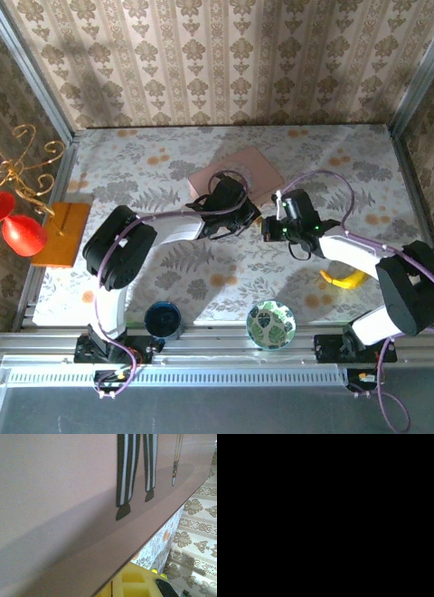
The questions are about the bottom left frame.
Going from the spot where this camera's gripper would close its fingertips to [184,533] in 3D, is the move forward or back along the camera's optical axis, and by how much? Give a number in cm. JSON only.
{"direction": "forward", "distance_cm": 44.9}

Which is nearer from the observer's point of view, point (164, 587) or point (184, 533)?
point (164, 587)

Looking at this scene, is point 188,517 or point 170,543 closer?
point 170,543

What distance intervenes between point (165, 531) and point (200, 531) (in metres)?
0.222

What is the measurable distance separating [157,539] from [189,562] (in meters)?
0.275

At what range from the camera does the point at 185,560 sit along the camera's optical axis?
1.716 ft

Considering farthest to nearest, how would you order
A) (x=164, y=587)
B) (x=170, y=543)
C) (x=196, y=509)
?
1. (x=196, y=509)
2. (x=170, y=543)
3. (x=164, y=587)

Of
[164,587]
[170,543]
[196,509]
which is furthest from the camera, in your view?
[196,509]

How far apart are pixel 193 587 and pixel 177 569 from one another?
0.243 ft

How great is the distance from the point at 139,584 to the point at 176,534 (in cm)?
57.1

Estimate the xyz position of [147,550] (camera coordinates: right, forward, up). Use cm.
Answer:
(8.9, 31.3, -8.3)

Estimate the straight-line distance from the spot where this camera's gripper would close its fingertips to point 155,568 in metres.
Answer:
0.341

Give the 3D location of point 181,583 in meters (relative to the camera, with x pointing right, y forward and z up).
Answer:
(0.283, 0.517, -0.267)

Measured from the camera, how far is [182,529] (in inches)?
21.63

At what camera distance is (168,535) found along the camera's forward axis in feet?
1.434

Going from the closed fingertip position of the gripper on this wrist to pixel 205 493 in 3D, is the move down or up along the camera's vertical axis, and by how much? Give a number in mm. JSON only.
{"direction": "up", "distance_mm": 121}

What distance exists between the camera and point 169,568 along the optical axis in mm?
552

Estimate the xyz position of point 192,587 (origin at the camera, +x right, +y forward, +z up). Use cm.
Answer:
(31.3, 49.2, -27.2)

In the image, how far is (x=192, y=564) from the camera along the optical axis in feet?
1.661

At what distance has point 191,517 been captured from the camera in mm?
536

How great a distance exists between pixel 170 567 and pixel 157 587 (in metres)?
0.577

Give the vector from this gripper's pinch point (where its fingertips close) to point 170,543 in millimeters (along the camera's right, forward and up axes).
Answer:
(229, 404, -72)

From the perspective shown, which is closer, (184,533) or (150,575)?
(150,575)

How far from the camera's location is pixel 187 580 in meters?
0.506

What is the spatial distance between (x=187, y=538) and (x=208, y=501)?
16.9 cm

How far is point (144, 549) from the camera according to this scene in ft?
0.972

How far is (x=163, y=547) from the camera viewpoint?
41.9 cm
